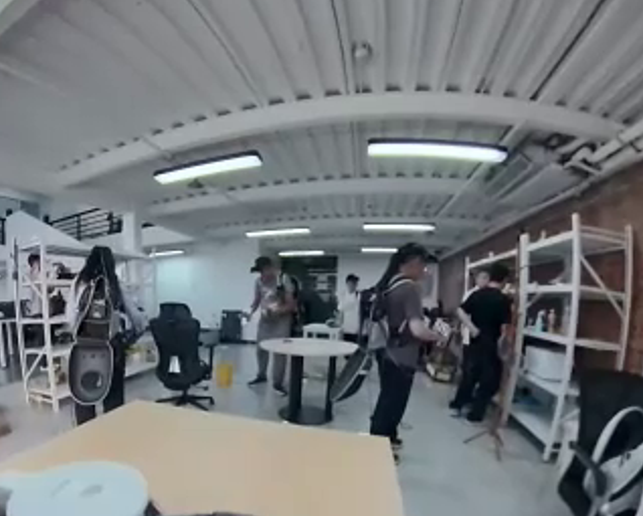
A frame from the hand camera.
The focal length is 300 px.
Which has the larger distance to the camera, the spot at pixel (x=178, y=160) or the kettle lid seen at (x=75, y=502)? The spot at pixel (x=178, y=160).
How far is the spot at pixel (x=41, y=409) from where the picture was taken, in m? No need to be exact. 1.99 m.
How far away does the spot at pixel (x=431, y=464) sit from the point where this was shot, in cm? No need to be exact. 210 cm.
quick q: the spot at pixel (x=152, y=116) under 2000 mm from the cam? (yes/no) No.
